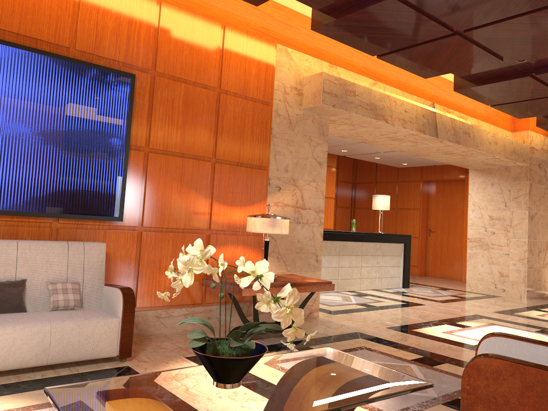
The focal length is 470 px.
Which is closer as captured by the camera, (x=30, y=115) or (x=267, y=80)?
(x=30, y=115)

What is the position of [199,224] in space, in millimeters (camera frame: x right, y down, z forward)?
(-814, 414, 5170)

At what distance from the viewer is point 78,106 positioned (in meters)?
4.33

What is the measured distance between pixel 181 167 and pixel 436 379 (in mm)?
3149

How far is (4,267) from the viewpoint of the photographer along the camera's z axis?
3.70 meters

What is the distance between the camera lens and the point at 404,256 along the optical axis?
10202 mm

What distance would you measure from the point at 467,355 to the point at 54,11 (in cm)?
514

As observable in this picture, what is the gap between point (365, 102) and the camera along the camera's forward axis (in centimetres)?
653

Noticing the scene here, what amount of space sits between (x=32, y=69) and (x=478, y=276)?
966 centimetres

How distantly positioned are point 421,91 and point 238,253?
178 inches

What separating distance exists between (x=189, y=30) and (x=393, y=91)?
3.70 metres

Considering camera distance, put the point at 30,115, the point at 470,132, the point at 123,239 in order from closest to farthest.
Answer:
the point at 30,115, the point at 123,239, the point at 470,132

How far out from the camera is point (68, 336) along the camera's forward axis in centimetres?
356

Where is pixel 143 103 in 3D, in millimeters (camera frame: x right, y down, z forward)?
(-1321, -837, 4786)

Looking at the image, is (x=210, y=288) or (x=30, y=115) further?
(x=210, y=288)

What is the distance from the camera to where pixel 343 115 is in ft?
21.4

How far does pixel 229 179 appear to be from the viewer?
544cm

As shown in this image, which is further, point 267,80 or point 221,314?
point 267,80

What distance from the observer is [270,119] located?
5844mm

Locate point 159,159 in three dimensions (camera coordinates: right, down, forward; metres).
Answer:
(-1.18, -0.28, 4.88)

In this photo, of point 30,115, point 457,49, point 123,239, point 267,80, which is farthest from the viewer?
point 267,80

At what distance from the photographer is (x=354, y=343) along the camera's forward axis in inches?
196

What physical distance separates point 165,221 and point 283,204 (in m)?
1.67
